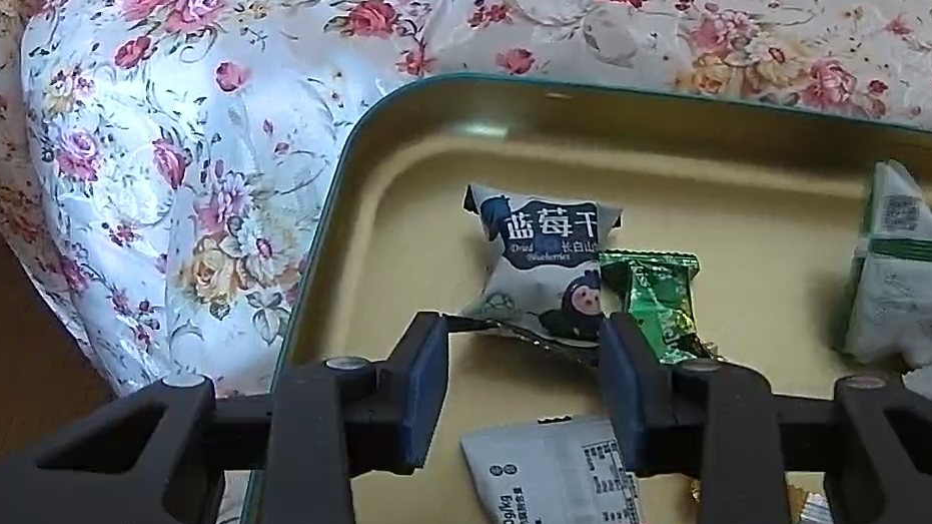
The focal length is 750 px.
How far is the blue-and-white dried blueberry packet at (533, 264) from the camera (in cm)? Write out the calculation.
True span: about 4.0 cm
Edge pixels: (524, 330), (544, 198)
Span in pixels = sqrt((544 - 524)^2 + (330 - 198)^2) = 134 px
Distance from the camera = focal length * true span / span in pixels = 750 * 4.0 / 134 = 22.4 cm
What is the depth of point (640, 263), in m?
0.229
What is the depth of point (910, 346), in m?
0.205
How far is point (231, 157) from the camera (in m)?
0.271
